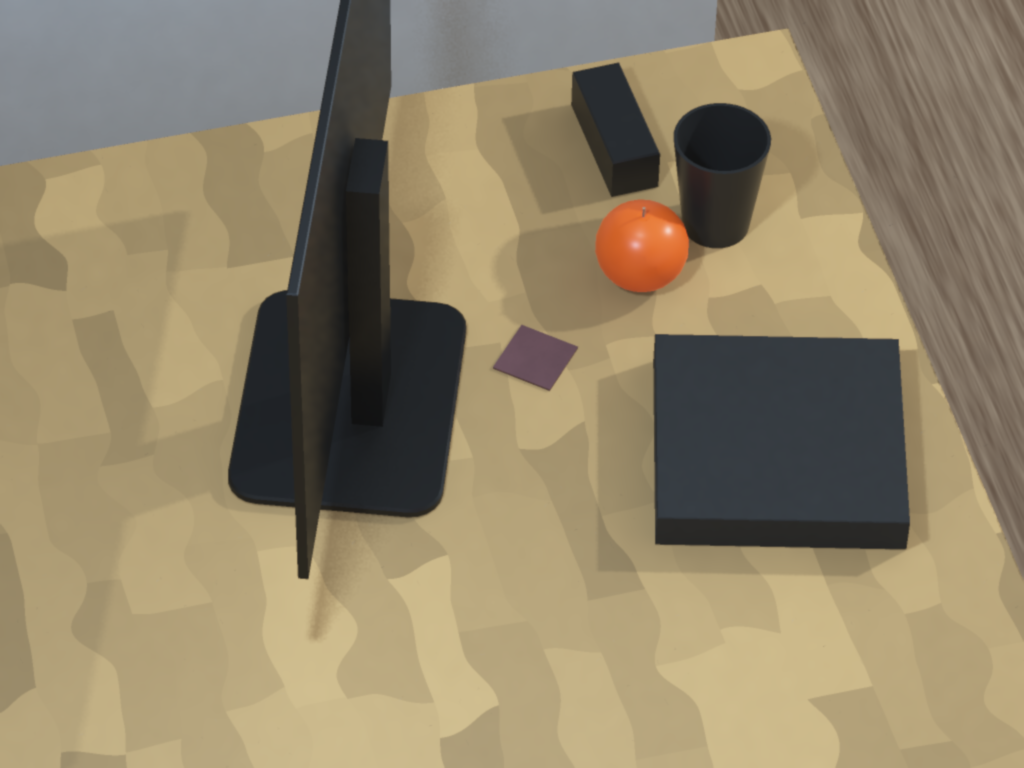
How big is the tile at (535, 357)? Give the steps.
Real span ≈ 5.0 cm
Opposite edges: (507, 346), (563, 368)
Span in pixels = √((563 − 507)² + (368 − 346)²) = 60 px
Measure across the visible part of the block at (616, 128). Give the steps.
Real span ≈ 5.3 cm
Opposite edges: (587, 141), (643, 117)
Span in pixels = √((643 − 587)² + (141 − 117)²) = 61 px
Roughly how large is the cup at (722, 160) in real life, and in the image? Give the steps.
Real span ≈ 12.0 cm
Opposite edges: (722, 103), (722, 247)
Span in pixels = 247 − 103 = 144 px
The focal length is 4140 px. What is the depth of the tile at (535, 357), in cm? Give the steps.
Depth = focal length × real span ÷ span in pixels = 4140 × 5.0 ÷ 60 = 345.0 cm
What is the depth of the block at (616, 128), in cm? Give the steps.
Depth = focal length × real span ÷ span in pixels = 4140 × 5.3 ÷ 61 = 359.7 cm
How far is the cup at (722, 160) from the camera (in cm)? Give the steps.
Depth = focal length × real span ÷ span in pixels = 4140 × 12.0 ÷ 144 = 345.0 cm
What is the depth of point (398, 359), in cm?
332.3
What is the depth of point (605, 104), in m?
3.465
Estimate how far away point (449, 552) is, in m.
3.209
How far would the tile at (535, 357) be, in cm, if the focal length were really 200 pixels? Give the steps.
Depth = focal length × real span ÷ span in pixels = 200 × 5.0 ÷ 60 = 16.7 cm
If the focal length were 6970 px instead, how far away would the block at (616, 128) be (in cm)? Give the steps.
Depth = focal length × real span ÷ span in pixels = 6970 × 5.3 ÷ 61 = 605.6 cm
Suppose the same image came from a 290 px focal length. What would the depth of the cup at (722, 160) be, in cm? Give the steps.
Depth = focal length × real span ÷ span in pixels = 290 × 12.0 ÷ 144 = 24.2 cm
